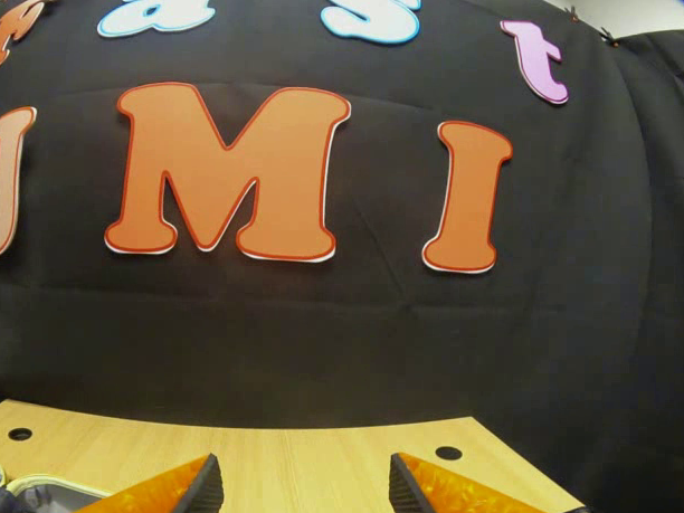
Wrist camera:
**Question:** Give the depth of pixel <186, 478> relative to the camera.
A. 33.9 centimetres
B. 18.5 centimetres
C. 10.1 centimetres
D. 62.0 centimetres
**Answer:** C. 10.1 centimetres

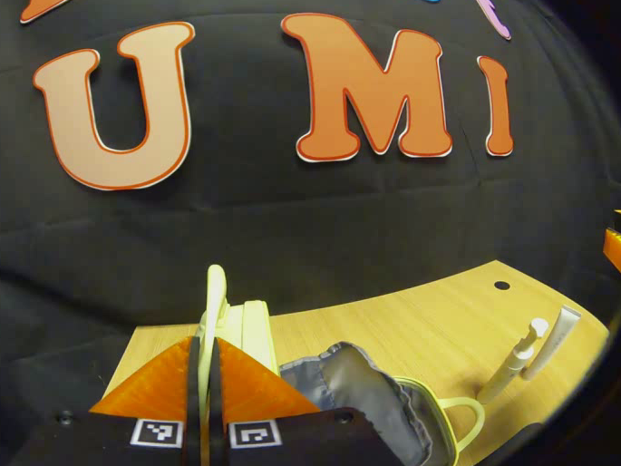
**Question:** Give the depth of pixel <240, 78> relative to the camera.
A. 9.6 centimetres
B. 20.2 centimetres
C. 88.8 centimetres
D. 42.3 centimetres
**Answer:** D. 42.3 centimetres

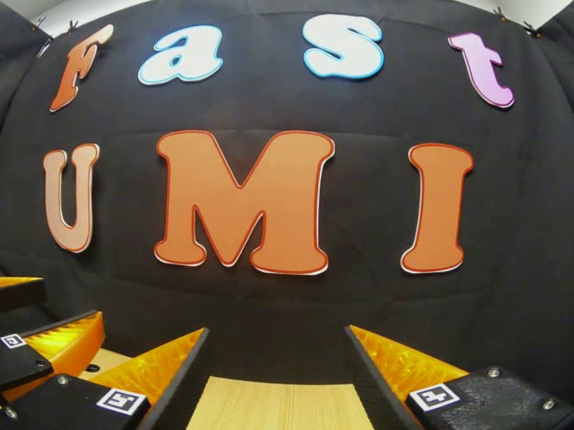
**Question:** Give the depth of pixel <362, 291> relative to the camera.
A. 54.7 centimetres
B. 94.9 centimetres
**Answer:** A. 54.7 centimetres

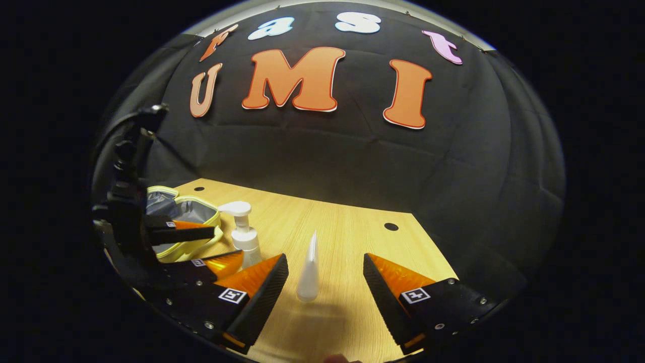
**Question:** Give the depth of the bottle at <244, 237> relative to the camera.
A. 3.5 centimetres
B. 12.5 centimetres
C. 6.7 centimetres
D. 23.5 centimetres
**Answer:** D. 23.5 centimetres

